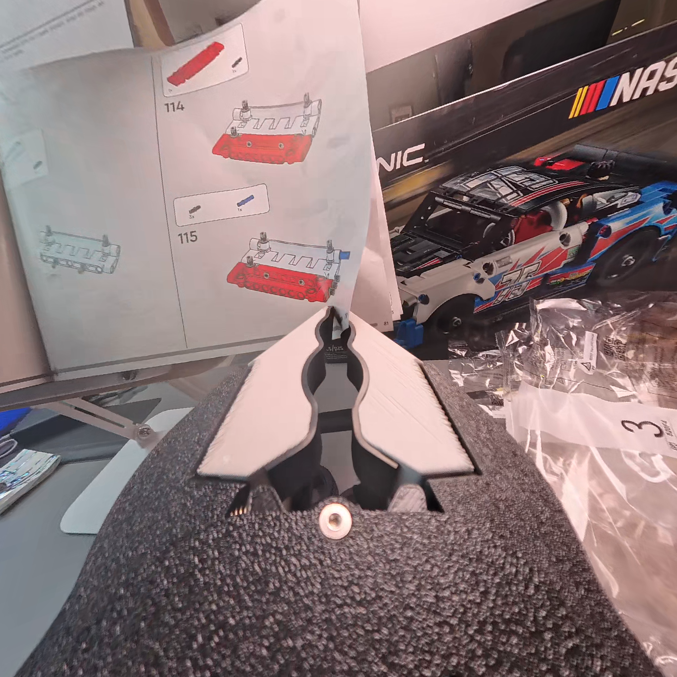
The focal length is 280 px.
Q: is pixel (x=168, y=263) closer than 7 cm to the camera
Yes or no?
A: No
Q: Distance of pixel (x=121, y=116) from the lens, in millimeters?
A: 164 mm
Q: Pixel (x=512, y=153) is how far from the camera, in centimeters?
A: 22.9 cm
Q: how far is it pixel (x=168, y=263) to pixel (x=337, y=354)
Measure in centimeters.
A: 27.6 cm
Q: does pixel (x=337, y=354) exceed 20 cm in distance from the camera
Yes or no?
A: Yes
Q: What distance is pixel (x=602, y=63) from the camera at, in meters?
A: 0.191 m
